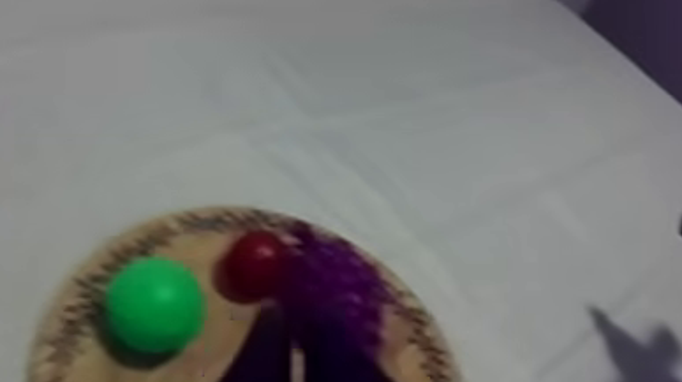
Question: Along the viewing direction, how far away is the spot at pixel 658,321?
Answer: 0.715 m.

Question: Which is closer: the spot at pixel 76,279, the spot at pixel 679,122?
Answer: The spot at pixel 76,279.

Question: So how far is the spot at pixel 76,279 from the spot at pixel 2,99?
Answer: 0.245 m.

